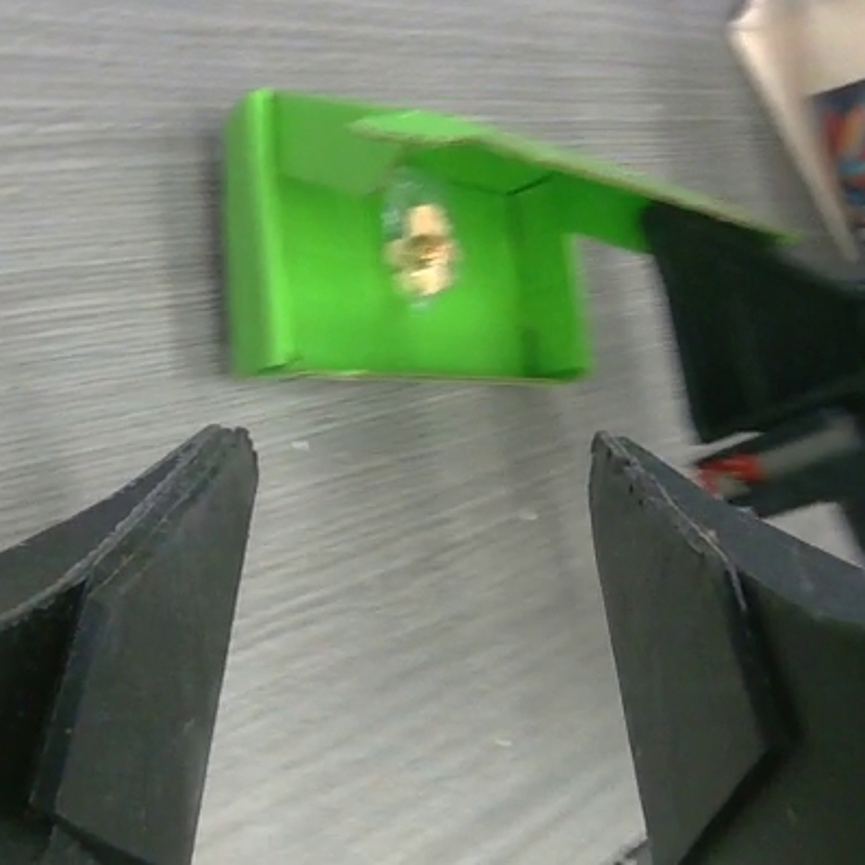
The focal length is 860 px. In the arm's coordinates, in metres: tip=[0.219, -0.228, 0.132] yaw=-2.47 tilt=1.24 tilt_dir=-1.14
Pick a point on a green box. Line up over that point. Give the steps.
Green box: at (318, 309)
Spot straight below the gripper: (183, 507)
Offset right in the picture ≈ 0.037 m
Offset up in the picture ≈ 0.064 m
Picture right, in the arm's axes = (cos(yaw), sin(yaw)) = (cos(-2.47), sin(-2.47)) = (-0.783, -0.622)
Picture up, in the arm's axes = (-sin(yaw), cos(yaw)) = (0.622, -0.783)
Move = offset right × picture right + offset up × picture up = 0.037 × (-0.783, -0.622) + 0.064 × (0.622, -0.783) = (0.011, -0.073) m
Goal = tip + move = (0.219, -0.228) + (0.011, -0.073) = (0.230, -0.301) m
Length of the move = √(0.011² + (-0.073)²) = 0.074 m
Lined up before the move (within 0.02 m)? 0.074 ≥ 0.02, so no
